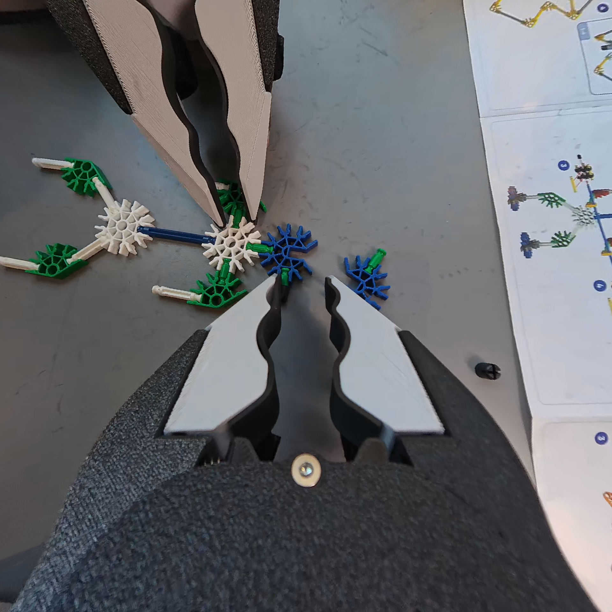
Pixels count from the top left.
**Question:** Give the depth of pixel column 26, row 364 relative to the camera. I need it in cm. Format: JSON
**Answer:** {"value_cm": 16.7}

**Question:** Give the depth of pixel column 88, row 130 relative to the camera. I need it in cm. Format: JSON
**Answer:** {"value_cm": 19.0}

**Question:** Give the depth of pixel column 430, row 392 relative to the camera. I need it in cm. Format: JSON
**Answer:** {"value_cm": 7.2}

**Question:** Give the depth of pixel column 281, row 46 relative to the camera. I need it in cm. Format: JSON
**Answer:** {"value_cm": 16.4}

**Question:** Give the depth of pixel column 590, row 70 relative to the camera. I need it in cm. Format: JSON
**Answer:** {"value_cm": 16.8}

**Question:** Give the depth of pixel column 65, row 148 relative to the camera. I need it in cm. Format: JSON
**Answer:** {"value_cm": 18.9}

